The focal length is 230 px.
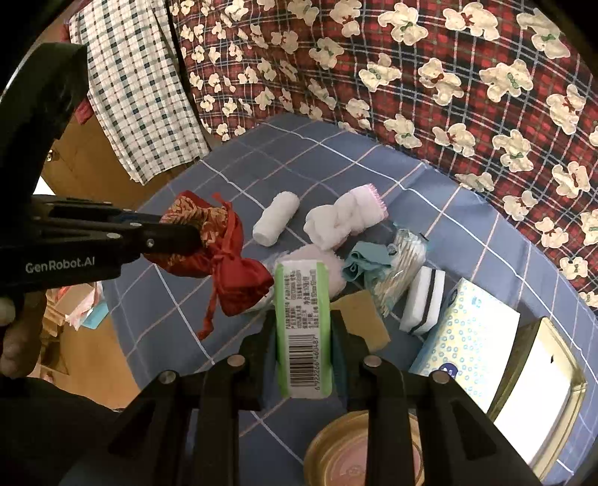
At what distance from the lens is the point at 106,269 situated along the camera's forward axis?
0.234ft

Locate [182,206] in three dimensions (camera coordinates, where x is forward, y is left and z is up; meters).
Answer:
(0.139, 0.081, 0.034)

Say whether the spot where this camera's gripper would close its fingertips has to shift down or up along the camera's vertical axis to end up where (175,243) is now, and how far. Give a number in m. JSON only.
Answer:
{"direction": "up", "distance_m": 0.045}

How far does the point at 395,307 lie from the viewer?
241mm

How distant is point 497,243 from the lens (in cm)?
26.4

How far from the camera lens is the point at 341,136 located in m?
0.43

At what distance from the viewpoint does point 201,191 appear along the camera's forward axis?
381 mm

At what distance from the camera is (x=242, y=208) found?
34.6 centimetres

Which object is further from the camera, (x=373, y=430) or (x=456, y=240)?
(x=456, y=240)

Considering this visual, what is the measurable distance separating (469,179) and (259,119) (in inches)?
24.16

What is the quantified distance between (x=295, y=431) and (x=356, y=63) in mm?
525

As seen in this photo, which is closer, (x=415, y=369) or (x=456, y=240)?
(x=415, y=369)

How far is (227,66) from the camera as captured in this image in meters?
0.50

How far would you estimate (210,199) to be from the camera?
36.7 cm

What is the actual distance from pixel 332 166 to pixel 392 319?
0.27 m

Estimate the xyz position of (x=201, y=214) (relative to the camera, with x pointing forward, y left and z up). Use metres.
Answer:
(0.137, 0.065, 0.028)

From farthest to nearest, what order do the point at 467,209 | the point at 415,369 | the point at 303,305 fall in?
the point at 467,209 → the point at 415,369 → the point at 303,305

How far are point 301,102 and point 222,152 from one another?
0.768 ft

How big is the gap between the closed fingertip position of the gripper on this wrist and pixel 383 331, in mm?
103

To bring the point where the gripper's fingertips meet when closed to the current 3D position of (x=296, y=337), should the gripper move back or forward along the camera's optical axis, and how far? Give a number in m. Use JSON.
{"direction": "back", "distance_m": 0.029}

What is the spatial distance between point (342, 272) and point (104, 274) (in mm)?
211

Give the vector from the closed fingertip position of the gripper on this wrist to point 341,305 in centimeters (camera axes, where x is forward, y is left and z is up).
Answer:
(8.5, -3.7, -1.0)

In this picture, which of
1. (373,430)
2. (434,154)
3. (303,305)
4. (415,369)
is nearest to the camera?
(373,430)

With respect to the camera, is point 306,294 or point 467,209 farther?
point 467,209

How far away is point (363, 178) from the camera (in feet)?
1.16

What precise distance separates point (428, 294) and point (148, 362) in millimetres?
342

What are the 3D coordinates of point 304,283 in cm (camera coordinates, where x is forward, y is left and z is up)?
(10.5, -0.1, -1.2)
